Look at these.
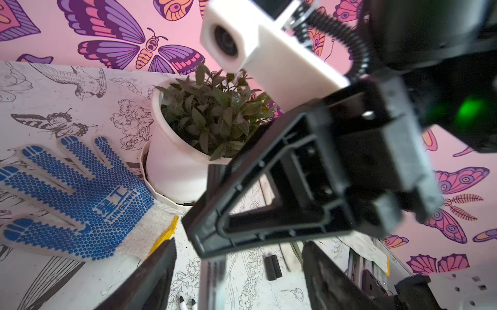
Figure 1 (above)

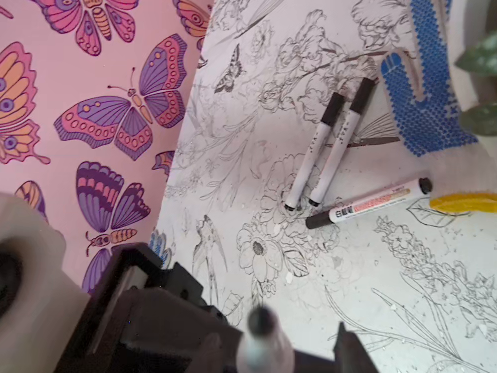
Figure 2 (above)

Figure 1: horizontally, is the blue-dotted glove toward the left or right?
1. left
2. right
1
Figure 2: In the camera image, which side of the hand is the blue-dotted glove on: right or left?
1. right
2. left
1
